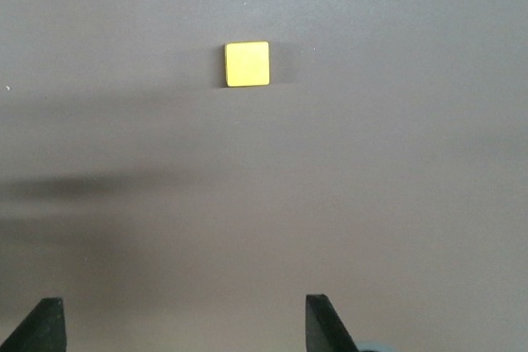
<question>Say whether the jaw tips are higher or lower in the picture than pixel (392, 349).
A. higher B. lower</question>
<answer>A. higher</answer>
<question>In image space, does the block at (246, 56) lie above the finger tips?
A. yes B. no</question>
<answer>A. yes</answer>
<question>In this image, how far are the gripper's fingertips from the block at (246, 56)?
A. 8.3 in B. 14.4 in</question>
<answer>B. 14.4 in</answer>
